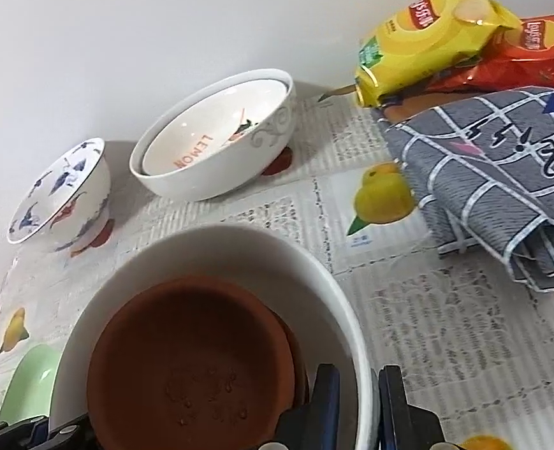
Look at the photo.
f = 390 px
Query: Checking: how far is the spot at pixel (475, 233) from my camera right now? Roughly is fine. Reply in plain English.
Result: The range from the camera to the spot at pixel (475, 233) is 0.20 m.
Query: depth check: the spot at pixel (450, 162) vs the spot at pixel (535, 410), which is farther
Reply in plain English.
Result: Of the spot at pixel (450, 162) and the spot at pixel (535, 410), the more distant from the viewpoint is the spot at pixel (450, 162).
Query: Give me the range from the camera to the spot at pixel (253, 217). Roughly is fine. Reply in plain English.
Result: Along the camera's viewing axis, the spot at pixel (253, 217) is 0.36 m out.
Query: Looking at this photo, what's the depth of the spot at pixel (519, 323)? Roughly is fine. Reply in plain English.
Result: In camera coordinates, the spot at pixel (519, 323) has a depth of 0.20 m.
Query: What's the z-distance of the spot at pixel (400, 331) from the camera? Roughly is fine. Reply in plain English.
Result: The spot at pixel (400, 331) lies at roughly 0.23 m from the camera.
